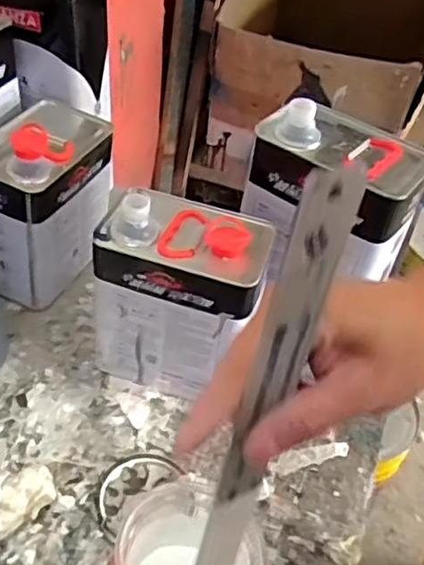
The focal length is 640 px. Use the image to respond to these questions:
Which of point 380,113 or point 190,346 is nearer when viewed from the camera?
point 190,346

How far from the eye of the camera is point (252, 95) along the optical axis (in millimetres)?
1096

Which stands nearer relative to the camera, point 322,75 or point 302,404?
point 302,404

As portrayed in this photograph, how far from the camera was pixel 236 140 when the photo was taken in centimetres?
118.5

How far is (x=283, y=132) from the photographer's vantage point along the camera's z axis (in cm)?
64.3

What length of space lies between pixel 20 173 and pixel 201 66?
561 mm

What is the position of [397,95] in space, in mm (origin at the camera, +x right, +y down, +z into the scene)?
(298, -301, 1024)

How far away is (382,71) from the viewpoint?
1000 mm

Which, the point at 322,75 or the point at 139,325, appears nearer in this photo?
the point at 139,325

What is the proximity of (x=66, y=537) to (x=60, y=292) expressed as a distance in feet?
1.067

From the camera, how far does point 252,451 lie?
0.290 metres

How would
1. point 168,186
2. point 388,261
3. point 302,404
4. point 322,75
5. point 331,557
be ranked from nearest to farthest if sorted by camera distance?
point 302,404 < point 331,557 < point 388,261 < point 322,75 < point 168,186

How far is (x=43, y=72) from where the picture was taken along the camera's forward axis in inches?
29.94

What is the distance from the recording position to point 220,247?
0.605 meters

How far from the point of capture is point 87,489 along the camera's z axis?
0.620m

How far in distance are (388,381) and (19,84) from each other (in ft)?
2.135

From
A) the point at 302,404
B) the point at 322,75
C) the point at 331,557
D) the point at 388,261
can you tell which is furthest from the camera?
the point at 322,75

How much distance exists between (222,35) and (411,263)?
2.806 ft

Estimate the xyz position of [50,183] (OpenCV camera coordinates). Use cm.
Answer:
(-17.3, -10.6, 67.3)

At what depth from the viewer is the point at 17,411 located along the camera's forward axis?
67.7 centimetres

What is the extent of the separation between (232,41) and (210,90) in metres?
0.111

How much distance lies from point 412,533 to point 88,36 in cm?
129.7

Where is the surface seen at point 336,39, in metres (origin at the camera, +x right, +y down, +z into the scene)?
(0.337, -0.658, 1.712)
